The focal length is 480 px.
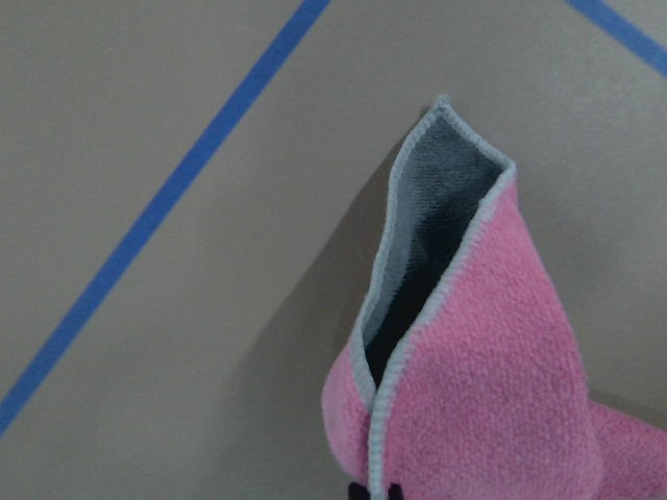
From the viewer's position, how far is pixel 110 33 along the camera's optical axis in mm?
223

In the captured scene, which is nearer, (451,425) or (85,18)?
(451,425)

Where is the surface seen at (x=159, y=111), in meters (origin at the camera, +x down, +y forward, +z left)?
(-0.063, 0.223, 0.081)

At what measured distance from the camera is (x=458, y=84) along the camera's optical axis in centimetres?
21.9

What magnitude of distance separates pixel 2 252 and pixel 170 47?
12.5cm

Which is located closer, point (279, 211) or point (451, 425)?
point (451, 425)

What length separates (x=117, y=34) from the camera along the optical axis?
0.731 feet

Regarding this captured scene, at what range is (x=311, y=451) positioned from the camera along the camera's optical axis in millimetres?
226

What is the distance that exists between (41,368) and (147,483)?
7.5cm

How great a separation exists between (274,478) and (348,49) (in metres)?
0.20

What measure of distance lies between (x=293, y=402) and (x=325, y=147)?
0.393ft

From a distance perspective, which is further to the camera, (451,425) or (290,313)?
(290,313)

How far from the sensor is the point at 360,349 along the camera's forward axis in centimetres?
17.2

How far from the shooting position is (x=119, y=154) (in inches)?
8.84

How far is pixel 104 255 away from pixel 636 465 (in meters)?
0.25

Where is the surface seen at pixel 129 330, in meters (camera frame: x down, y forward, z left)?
(0.039, 0.227, 0.097)

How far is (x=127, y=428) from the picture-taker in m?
0.23

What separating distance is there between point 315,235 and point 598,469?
0.498ft

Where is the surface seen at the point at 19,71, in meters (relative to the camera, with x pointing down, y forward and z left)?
(-0.083, 0.225, 0.148)

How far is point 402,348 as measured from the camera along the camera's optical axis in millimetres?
170

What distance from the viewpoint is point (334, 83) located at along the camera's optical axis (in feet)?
0.72
